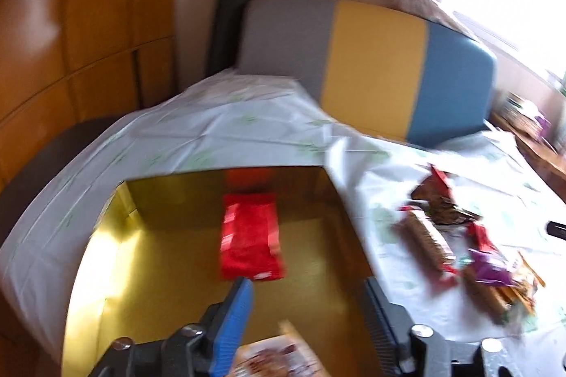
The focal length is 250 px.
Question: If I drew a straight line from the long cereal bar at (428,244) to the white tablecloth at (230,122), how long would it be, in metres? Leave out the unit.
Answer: 0.428

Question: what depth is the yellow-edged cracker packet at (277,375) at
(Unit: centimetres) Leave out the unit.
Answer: 15.3

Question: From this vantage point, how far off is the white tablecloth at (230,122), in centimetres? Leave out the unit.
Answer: 47.6

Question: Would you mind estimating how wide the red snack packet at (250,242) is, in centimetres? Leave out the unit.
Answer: 6.2

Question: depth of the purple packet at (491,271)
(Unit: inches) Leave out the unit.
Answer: 8.8

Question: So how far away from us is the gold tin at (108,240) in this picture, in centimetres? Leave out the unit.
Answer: 21.9

